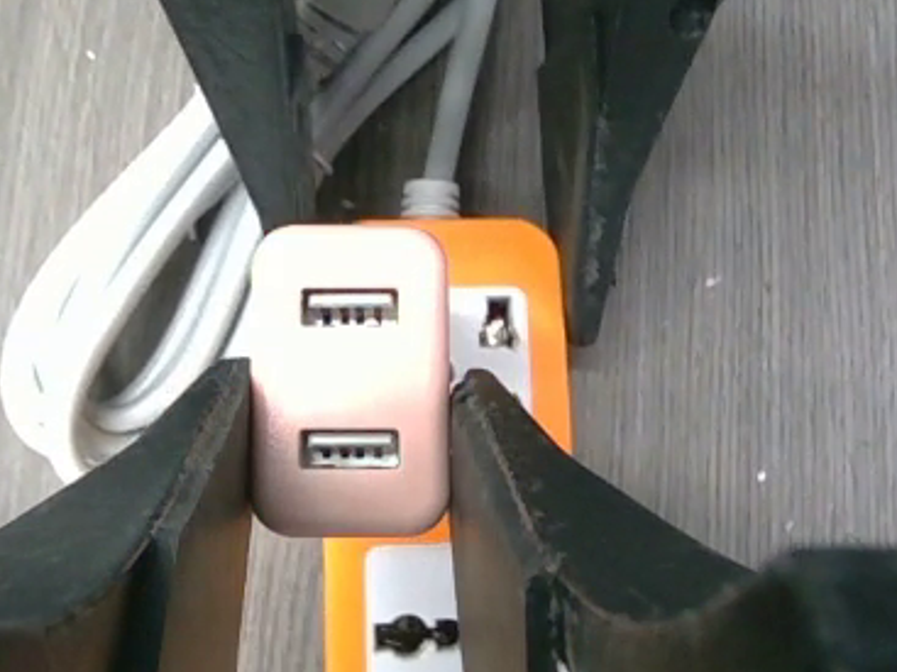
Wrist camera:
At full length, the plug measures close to 1.5 in.
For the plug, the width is 1.0 in.
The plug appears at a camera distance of 5.3 in.
